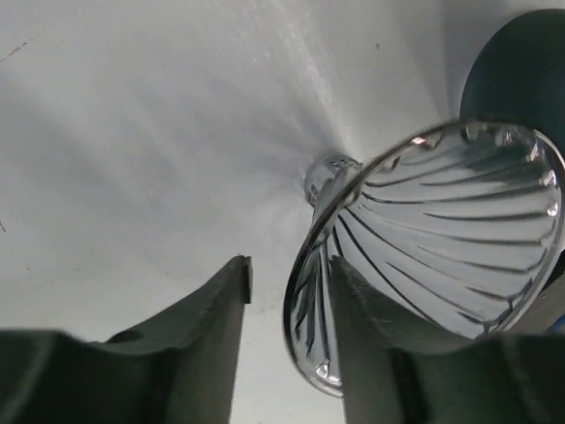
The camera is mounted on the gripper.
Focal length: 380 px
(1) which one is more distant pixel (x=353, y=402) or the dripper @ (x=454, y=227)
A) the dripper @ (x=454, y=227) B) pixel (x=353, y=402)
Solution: A)
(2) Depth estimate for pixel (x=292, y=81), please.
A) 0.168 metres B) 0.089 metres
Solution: A)
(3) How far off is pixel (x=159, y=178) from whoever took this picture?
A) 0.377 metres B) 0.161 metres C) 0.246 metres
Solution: B)
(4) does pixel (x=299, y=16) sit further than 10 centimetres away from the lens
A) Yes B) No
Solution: A)
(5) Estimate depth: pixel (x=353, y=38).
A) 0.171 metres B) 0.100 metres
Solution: A)
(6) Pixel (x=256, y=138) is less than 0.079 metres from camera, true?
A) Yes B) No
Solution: B)
